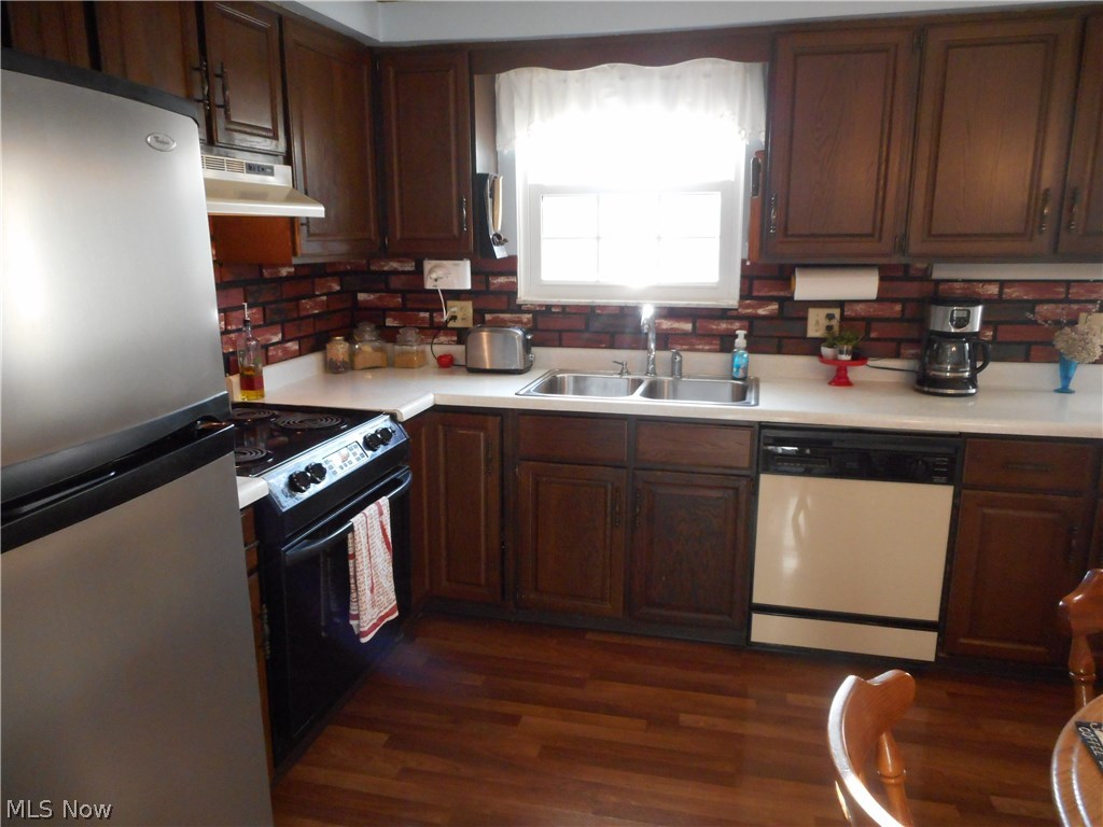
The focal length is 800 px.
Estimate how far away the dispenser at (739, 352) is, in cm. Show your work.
Edge pixels: (740, 329), (740, 380)
Actual span ≈ 20.2 cm
Span in the image = 380 − 329 = 51 px
Depth = focal length × actual span ÷ span in the image = 800 × 20.2 ÷ 51 = 316.9 cm
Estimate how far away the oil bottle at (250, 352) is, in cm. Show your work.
Edge pixels: (245, 303), (252, 401)
Actual span ≈ 33.8 cm
Span in the image = √((252 − 245)² + (401 − 303)²) = 98 px
Depth = focal length × actual span ÷ span in the image = 800 × 33.8 ÷ 98 = 275.9 cm
